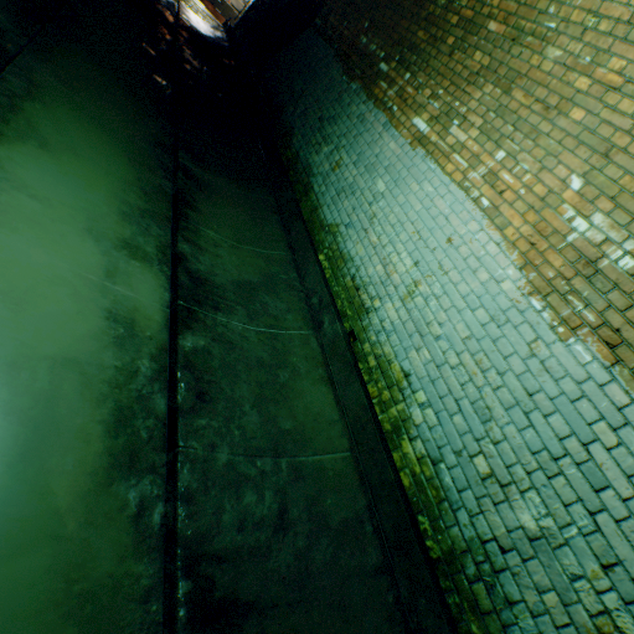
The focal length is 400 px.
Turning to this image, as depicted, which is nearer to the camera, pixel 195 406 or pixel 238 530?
pixel 238 530

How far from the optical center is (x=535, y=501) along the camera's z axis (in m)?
2.35

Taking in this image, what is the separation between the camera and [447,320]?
3215 mm

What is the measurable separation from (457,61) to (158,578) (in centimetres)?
520

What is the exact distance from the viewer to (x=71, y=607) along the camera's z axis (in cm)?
175

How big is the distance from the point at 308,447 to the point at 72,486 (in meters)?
1.54

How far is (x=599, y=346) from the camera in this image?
2398 millimetres

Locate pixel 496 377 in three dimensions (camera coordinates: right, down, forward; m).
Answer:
(1.28, 0.43, 2.77)

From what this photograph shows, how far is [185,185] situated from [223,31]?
33.4 feet

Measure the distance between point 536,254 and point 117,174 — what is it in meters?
3.84

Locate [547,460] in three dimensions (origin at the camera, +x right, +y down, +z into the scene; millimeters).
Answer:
(1411, 872, 2385)

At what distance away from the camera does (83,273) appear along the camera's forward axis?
113 inches

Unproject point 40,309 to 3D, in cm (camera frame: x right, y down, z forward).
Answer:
(-164, -5, 245)

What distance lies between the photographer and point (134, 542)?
6.82 feet

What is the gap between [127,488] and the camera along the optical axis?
2209mm

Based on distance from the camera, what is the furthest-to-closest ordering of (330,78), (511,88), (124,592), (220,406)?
(330,78) → (511,88) → (220,406) → (124,592)

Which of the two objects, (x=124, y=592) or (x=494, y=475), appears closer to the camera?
(x=124, y=592)

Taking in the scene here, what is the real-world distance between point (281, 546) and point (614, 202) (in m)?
3.13

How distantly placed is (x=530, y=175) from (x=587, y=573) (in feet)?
9.03

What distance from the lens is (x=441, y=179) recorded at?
151 inches

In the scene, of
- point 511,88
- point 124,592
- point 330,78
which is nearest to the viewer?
point 124,592

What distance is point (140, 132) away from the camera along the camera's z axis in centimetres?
482

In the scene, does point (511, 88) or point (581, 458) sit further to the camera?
point (511, 88)
